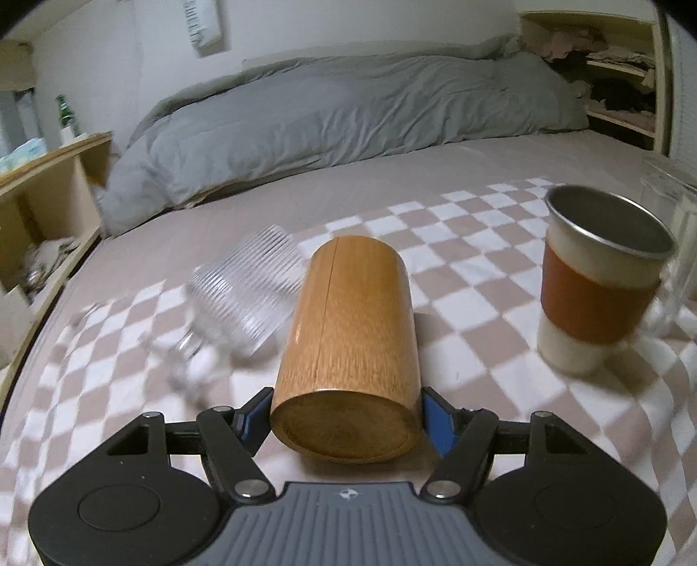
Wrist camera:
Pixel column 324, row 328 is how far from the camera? Approx. 13.9 centimetres
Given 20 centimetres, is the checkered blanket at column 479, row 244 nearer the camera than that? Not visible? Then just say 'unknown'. Nope
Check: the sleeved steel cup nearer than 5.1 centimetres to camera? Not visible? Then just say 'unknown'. Nope
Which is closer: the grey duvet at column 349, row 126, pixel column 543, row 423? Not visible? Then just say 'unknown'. Pixel column 543, row 423
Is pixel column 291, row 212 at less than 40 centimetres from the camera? Nope
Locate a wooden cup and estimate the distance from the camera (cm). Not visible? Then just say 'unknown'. column 349, row 344, 13.0 centimetres
